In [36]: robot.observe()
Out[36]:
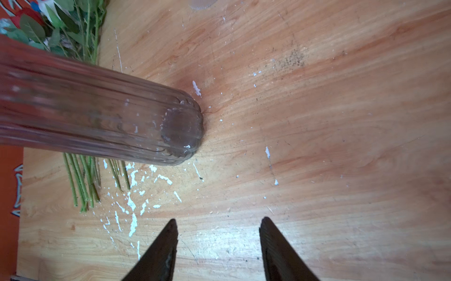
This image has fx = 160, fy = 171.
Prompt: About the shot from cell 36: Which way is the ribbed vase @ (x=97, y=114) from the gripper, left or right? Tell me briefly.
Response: Should be left.

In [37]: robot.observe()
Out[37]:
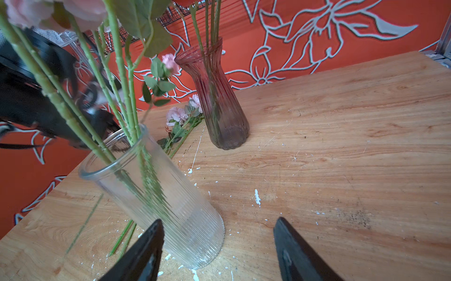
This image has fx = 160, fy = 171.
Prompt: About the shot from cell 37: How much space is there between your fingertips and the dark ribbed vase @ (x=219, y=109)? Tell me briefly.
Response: Close to 26.6 centimetres.

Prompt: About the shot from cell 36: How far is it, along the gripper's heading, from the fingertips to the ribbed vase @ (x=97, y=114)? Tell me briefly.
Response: 5.5 centimetres ahead.

